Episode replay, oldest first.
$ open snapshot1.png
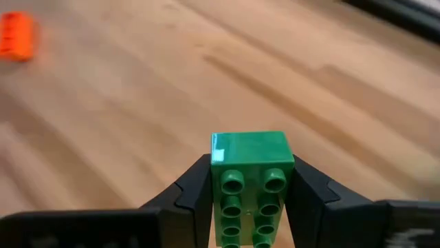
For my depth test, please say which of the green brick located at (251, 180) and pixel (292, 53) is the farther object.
Pixel (292, 53), it's more distant.
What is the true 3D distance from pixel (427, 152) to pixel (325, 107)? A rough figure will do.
~4 inches
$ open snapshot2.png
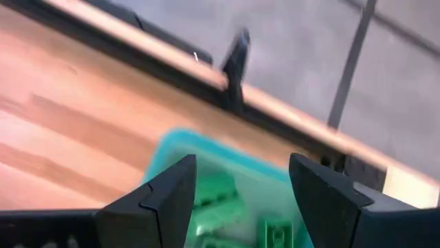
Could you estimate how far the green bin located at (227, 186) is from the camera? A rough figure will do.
Its depth is about 8 inches.
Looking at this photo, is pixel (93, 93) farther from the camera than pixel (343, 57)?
no
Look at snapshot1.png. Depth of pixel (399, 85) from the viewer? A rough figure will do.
Around 9 inches.
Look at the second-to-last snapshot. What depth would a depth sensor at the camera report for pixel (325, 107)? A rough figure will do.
The camera is 9 inches from pixel (325, 107).
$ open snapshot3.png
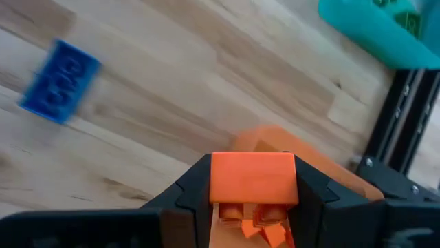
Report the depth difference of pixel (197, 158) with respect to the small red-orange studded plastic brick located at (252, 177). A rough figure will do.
Around 7 inches deeper.
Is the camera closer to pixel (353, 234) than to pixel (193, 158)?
yes
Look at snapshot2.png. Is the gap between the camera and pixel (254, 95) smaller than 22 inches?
yes
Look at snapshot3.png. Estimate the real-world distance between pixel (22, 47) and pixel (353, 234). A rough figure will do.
11 inches
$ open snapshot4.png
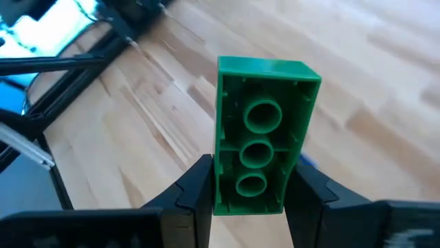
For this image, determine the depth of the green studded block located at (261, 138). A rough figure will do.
I'd estimate 3 inches.
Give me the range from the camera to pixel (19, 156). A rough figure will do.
Around 21 inches.
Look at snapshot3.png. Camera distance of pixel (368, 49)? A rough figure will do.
Its depth is about 12 inches.
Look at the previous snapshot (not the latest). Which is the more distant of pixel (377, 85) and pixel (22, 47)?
My answer is pixel (377, 85).
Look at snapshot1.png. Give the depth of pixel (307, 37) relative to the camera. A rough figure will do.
That's 10 inches.
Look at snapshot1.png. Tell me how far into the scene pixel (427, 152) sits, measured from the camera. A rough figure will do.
Roughly 8 inches.
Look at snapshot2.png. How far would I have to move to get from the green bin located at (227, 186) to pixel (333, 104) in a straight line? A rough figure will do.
Roughly 51 inches.
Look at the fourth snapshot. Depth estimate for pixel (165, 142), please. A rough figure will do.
Roughly 16 inches.
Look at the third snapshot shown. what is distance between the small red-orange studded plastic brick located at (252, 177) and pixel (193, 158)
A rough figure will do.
Roughly 7 inches in a straight line.
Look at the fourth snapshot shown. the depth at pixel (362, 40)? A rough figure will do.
I'd estimate 14 inches.
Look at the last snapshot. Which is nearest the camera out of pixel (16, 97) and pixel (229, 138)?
Pixel (229, 138) is closer.
